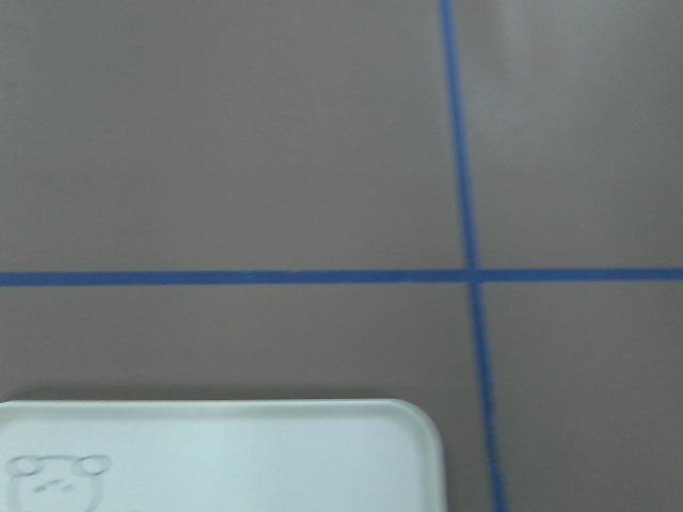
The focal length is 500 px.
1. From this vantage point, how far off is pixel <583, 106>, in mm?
413
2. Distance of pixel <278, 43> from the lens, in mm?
395
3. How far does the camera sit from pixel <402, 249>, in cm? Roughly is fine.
37
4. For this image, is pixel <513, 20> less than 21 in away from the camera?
yes
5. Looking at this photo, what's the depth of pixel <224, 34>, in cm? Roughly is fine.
39
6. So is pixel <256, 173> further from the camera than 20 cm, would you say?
yes
